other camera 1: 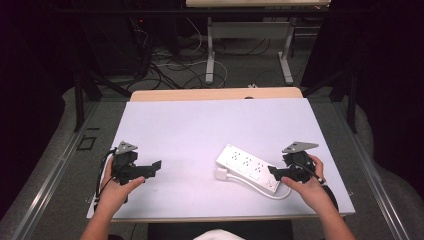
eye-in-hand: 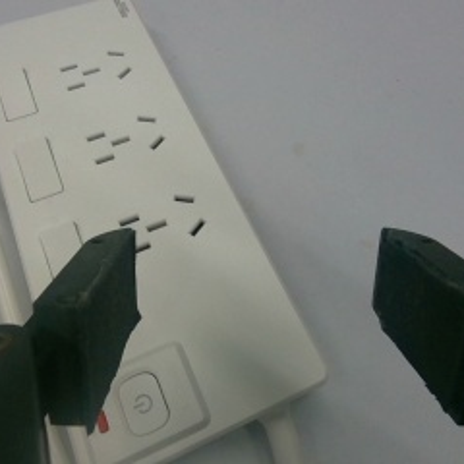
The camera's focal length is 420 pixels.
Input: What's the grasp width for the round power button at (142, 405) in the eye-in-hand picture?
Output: 0.6 inches.
